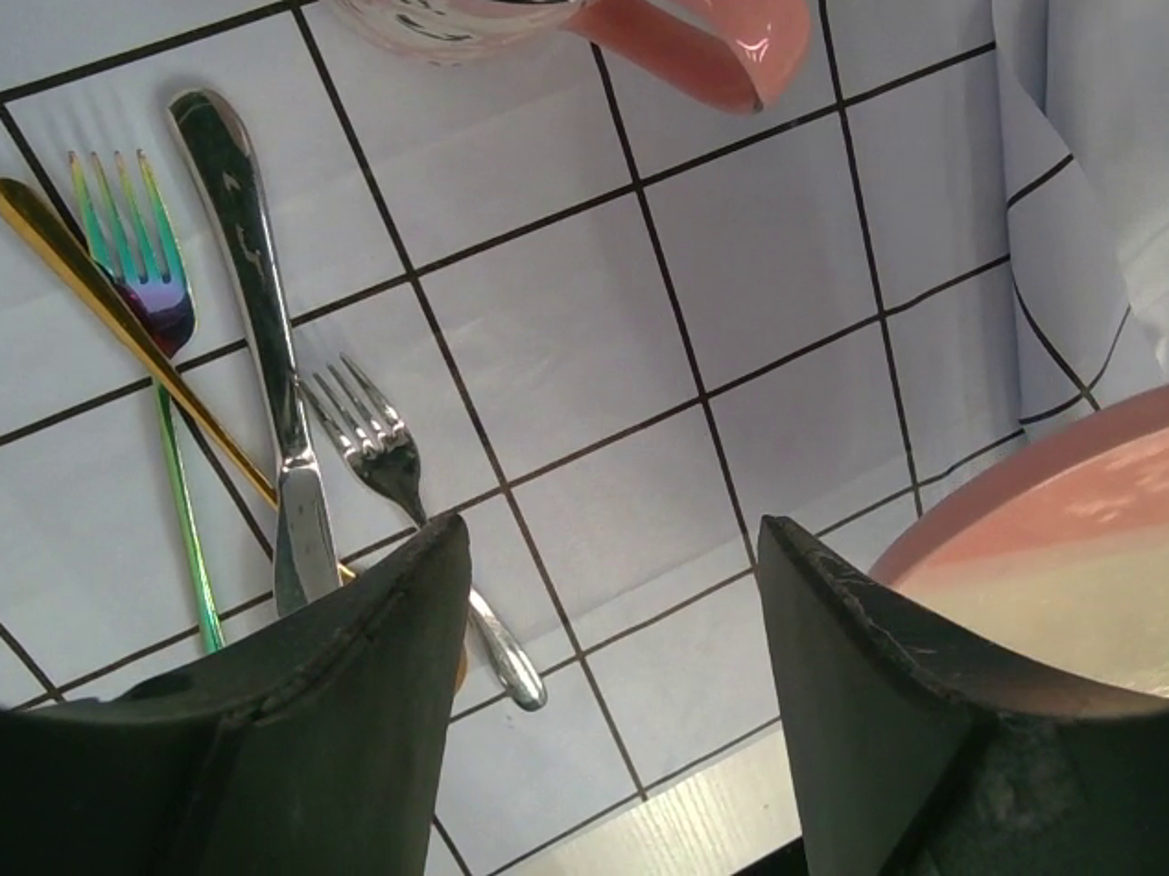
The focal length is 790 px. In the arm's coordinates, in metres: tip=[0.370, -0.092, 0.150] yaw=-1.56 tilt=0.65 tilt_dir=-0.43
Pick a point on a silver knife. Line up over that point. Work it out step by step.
Silver knife: pixel (212, 137)
Going straight down, the gripper lands at: (493, 374)
Error right in the picture ≈ -0.077 m
Error up in the picture ≈ 0.077 m
Picture right, in the arm's axes = (cos(yaw), sin(yaw)) = (cos(-1.56), sin(-1.56)) = (0.011, -1.000)
Picture up, in the arm's axes = (-sin(yaw), cos(yaw)) = (1.000, 0.011)
Move = error right * picture right + error up * picture up = -0.077 * (0.011, -1.000) + 0.077 * (1.000, 0.011) = (0.076, 0.078) m
New position = tip + move = (0.370, -0.092) + (0.076, 0.078) = (0.446, -0.014) m
Length of the move = sqrt(0.076^2 + 0.078^2) = 0.109 m
Already lined up (within 0.02 m)? 0.109 >= 0.02, so no
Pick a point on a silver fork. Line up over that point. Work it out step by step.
Silver fork: pixel (354, 410)
Going straight down, the gripper lands at: (493, 374)
Error right in the picture ≈ -0.046 m
Error up in the picture ≈ -0.009 m
Picture right, in the arm's axes = (cos(yaw), sin(yaw)) = (cos(-1.56), sin(-1.56)) = (0.011, -1.000)
Picture up, in the arm's axes = (-sin(yaw), cos(yaw)) = (1.000, 0.011)
Move = error right * picture right + error up * picture up = -0.046 * (0.011, -1.000) + (-0.009) * (1.000, 0.011) = (-0.010, 0.046) m
New position = tip + move = (0.370, -0.092) + (-0.010, 0.046) = (0.360, -0.046) m
Length of the move = sqrt((-0.010)^2 + 0.046^2) = 0.047 m
Already lined up (within 0.02 m)? 0.047 >= 0.02, so no
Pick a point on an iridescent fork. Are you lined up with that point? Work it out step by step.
Iridescent fork: pixel (148, 275)
Going straight down, the gripper lands at: (493, 374)
Error right in the picture ≈ -0.100 m
Error up in the picture ≈ 0.039 m
Picture right, in the arm's axes = (cos(yaw), sin(yaw)) = (cos(-1.56), sin(-1.56)) = (0.011, -1.000)
Picture up, in the arm's axes = (-sin(yaw), cos(yaw)) = (1.000, 0.011)
Move = error right * picture right + error up * picture up = -0.100 * (0.011, -1.000) + 0.039 * (1.000, 0.011) = (0.038, 0.100) m
New position = tip + move = (0.370, -0.092) + (0.038, 0.100) = (0.408, 0.008) m
Length of the move = sqrt(0.038^2 + 0.100^2) = 0.107 m
Lined up (within 0.02 m)? 0.107 >= 0.02, so no
